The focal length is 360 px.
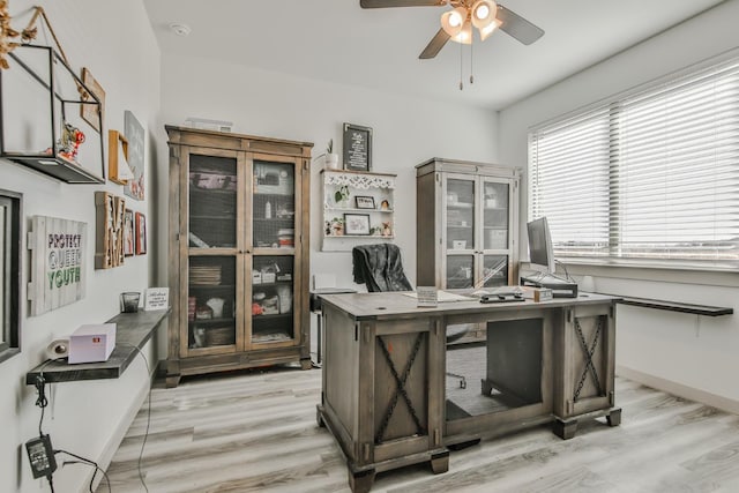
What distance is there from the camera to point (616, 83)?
3.30 meters

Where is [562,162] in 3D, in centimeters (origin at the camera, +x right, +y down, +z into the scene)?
(206, -90, 386)

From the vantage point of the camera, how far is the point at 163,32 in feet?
9.71

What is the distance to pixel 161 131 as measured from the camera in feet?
10.7

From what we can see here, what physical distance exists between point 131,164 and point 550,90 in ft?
13.3

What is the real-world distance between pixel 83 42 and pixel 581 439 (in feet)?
10.6

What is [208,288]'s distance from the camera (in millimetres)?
3109

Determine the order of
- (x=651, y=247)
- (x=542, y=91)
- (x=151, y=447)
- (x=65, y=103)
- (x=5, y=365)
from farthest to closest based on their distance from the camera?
(x=542, y=91) > (x=651, y=247) > (x=151, y=447) > (x=65, y=103) > (x=5, y=365)

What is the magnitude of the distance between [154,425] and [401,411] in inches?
63.0

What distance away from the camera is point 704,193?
2.68 meters

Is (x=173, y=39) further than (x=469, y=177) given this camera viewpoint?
No

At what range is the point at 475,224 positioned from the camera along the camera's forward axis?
13.5 ft

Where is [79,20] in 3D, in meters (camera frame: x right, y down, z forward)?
(-1.18, -0.92, 1.48)

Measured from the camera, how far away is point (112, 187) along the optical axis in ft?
6.33

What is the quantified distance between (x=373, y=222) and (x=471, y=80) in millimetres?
2010

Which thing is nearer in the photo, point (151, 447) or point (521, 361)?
point (151, 447)

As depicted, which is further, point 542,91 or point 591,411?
point 542,91

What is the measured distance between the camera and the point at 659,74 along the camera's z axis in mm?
2969

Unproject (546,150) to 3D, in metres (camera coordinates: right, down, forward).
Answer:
(1.99, -1.07, 4.07)

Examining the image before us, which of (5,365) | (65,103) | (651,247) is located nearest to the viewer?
(5,365)

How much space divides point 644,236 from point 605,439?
179cm

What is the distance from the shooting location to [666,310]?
2.77 metres

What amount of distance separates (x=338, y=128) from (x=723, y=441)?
3.83m
